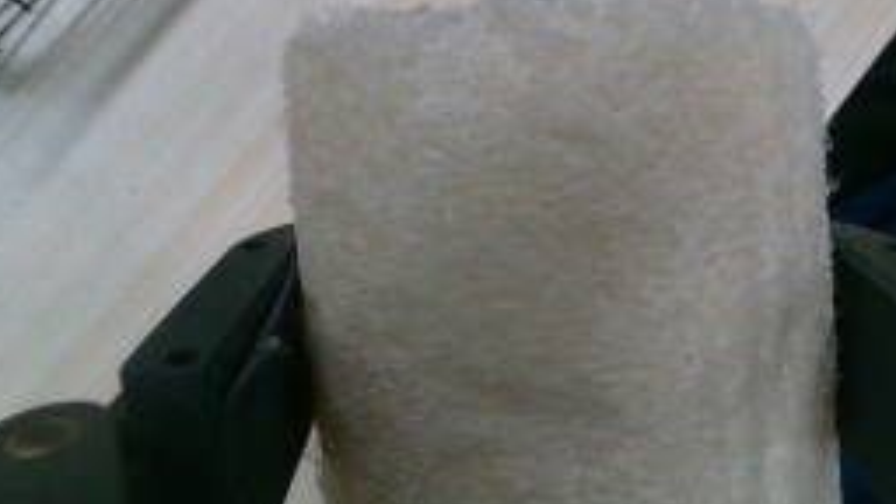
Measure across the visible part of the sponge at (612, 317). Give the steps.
Physical span ≈ 5.6 cm
Opposite edges: (309, 330), (826, 308)
Span in pixels = √((826 - 309)² + (330 - 308)²) = 517 px
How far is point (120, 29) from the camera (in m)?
0.198
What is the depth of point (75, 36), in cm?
19.5
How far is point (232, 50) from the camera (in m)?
0.208
